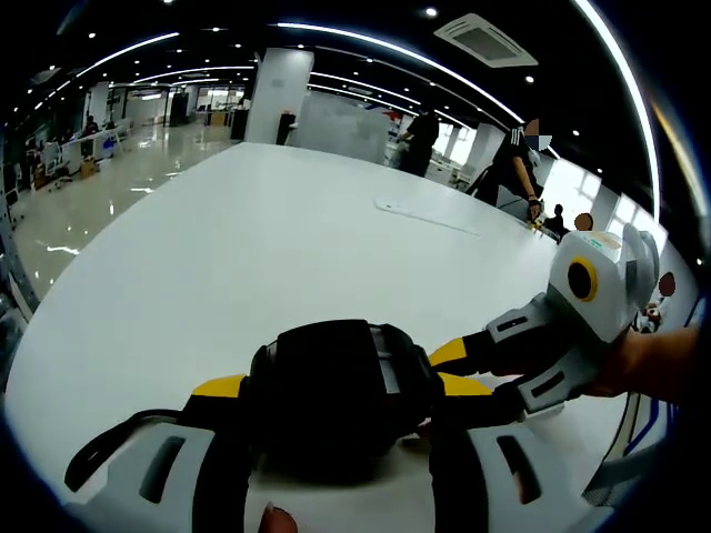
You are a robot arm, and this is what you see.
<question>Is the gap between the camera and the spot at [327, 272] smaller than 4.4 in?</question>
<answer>no</answer>
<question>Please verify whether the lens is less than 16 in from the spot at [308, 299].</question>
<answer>yes</answer>
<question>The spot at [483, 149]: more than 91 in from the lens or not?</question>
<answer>yes</answer>
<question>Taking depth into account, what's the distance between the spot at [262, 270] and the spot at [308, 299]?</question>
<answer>2 in</answer>
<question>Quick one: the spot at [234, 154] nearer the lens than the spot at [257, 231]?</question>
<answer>no</answer>
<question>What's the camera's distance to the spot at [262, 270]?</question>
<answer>9 in</answer>
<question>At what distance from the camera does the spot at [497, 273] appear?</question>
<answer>15 in</answer>
